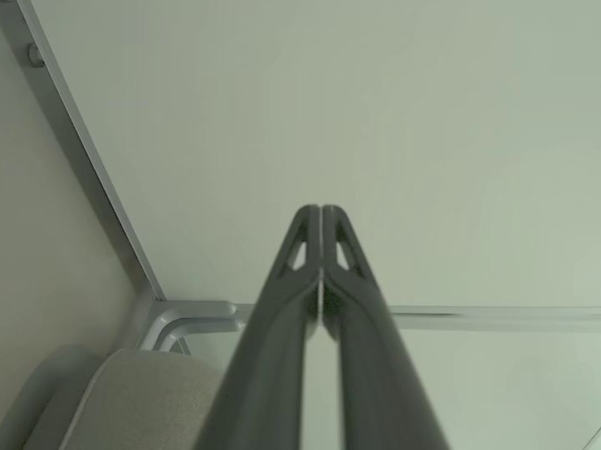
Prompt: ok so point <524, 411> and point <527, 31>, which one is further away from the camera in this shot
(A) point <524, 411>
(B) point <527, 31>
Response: A

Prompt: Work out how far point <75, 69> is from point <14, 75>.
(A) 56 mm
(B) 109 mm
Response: B

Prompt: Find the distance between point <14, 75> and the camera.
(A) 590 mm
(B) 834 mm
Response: A

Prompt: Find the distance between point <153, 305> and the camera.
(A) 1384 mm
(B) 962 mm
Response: B

